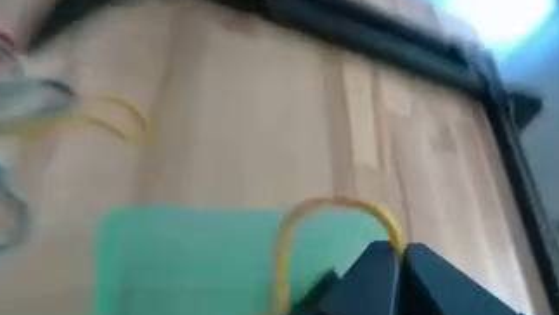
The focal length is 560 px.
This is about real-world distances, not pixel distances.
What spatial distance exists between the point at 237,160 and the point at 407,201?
152 mm

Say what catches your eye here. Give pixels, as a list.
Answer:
- yellow rubber band (324, 215)

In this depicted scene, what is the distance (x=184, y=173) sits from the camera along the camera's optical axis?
1.319 ft

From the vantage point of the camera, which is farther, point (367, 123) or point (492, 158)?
point (492, 158)

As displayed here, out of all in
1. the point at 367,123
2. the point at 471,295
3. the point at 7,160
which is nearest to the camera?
the point at 471,295

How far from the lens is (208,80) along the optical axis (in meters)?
0.473

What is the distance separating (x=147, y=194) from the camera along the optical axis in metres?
0.380

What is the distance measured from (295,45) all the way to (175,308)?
30.1 cm

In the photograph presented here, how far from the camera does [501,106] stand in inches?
24.01

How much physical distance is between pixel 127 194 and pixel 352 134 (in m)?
0.210

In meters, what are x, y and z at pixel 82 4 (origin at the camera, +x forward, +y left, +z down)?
(0.238, 0.077, -0.061)

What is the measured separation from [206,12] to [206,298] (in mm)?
283

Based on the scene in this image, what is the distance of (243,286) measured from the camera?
1.188ft

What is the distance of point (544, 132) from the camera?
244.7 cm

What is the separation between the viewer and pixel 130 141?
0.403 m

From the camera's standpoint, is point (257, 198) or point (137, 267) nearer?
point (137, 267)

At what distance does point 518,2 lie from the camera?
3.313 meters

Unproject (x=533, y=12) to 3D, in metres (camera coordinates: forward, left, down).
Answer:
(3.322, -1.568, -0.894)
